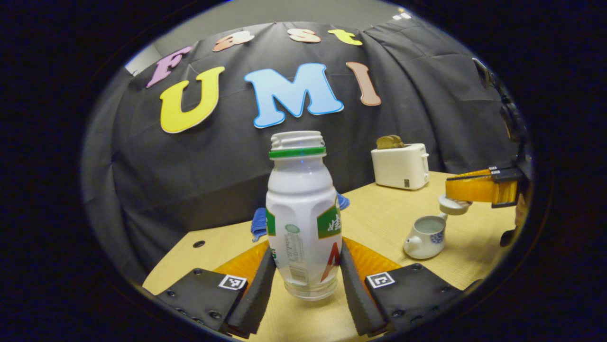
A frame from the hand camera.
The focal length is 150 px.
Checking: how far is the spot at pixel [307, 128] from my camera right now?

576 millimeters.

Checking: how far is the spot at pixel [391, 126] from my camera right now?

661 millimeters.

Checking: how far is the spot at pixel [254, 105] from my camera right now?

522 millimeters.

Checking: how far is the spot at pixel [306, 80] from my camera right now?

552 millimeters.

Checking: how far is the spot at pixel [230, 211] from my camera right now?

529 millimeters.

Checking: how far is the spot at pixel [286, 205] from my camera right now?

87 millimeters.

